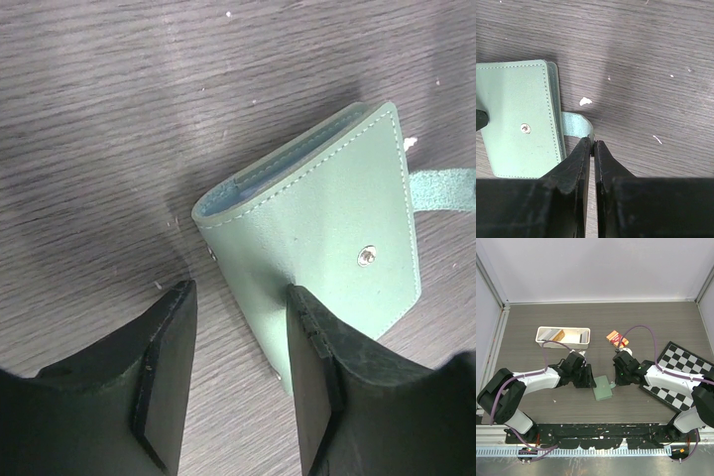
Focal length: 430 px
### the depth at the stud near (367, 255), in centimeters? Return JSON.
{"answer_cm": 16.3}

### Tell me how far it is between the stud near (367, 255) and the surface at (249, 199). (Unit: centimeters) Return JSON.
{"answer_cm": 6.0}

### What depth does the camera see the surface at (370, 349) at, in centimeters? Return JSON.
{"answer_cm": 8.6}

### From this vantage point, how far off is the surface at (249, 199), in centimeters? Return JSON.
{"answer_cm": 12.9}

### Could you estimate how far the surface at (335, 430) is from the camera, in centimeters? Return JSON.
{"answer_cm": 6.8}

